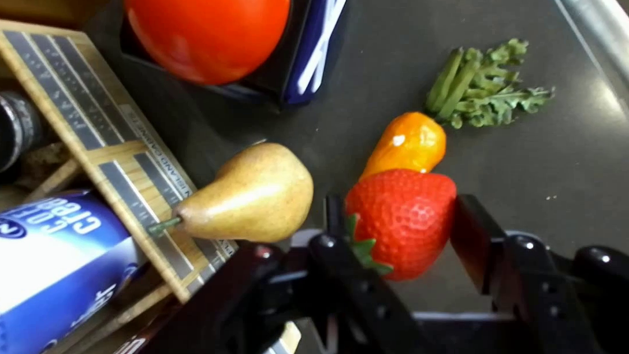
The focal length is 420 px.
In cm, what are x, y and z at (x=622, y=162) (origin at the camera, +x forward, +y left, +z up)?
(26.6, -19.7, 0.9)

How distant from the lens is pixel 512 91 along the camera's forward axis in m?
0.271

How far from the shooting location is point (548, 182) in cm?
28.0

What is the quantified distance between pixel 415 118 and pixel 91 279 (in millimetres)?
208

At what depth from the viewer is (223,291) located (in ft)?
0.334

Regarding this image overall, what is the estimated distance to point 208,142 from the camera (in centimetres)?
33.7

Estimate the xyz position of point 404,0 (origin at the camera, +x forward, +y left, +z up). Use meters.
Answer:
(0.278, -0.060, 0.116)

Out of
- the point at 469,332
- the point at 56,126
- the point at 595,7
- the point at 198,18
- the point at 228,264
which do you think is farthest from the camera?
the point at 595,7

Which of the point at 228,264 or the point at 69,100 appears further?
the point at 69,100

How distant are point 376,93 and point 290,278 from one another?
206 mm

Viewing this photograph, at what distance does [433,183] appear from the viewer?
168 millimetres

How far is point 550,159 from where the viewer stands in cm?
27.6

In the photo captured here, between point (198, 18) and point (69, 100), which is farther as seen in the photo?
point (69, 100)

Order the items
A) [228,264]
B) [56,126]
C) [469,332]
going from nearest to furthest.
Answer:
[469,332], [228,264], [56,126]

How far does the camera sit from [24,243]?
0.675ft

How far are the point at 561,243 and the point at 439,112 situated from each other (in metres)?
0.126

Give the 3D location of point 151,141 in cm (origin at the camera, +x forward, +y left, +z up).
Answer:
(33.0, 12.5, 2.8)

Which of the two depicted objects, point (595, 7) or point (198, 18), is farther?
point (595, 7)

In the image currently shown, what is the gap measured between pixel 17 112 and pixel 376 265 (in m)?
0.242

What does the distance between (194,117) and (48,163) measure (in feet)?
0.355

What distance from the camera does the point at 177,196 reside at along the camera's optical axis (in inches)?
12.40

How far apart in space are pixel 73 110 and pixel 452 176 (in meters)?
0.256

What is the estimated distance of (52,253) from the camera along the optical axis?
213 millimetres
